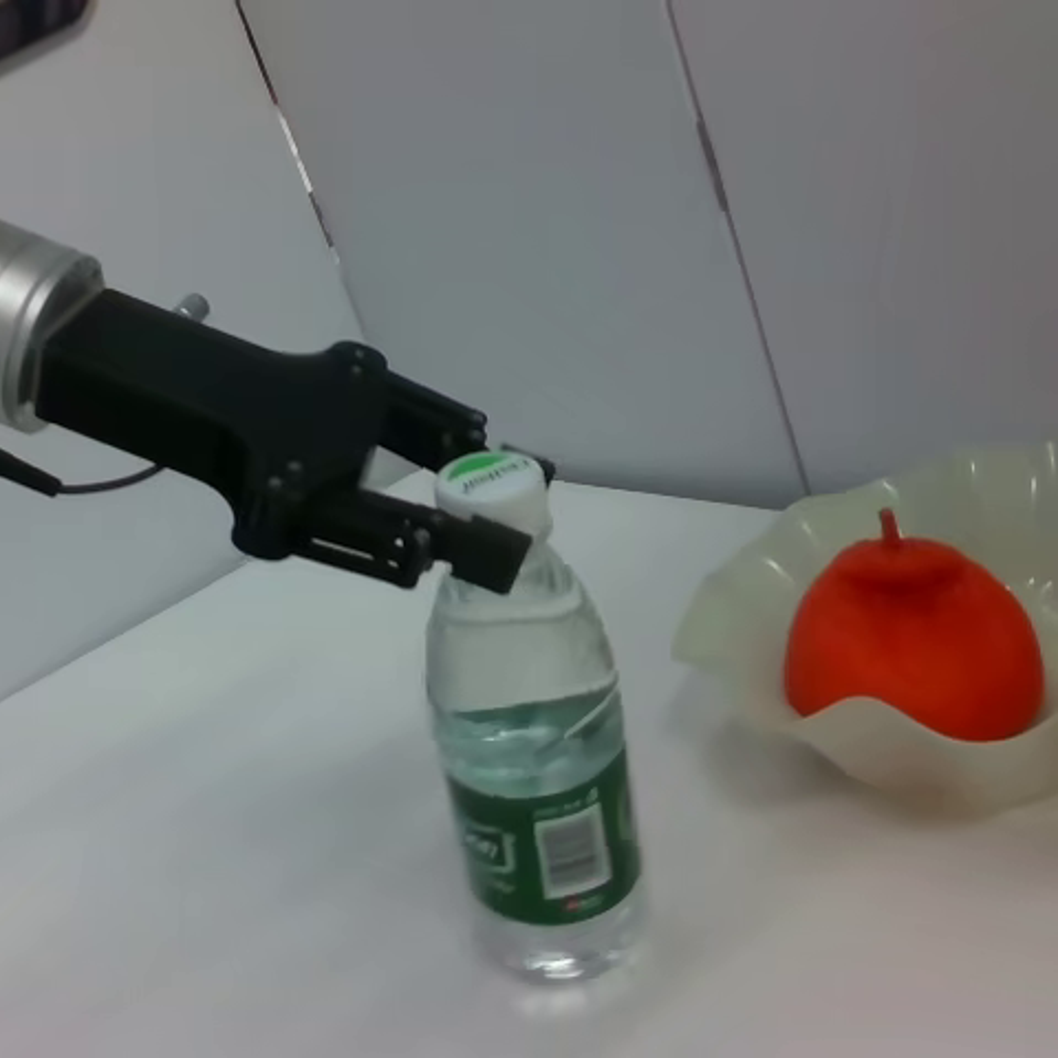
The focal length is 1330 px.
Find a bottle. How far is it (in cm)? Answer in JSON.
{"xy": [521, 673], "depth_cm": 40.6}
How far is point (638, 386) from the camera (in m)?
0.806
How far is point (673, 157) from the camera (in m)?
0.693
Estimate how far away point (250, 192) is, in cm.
97.2
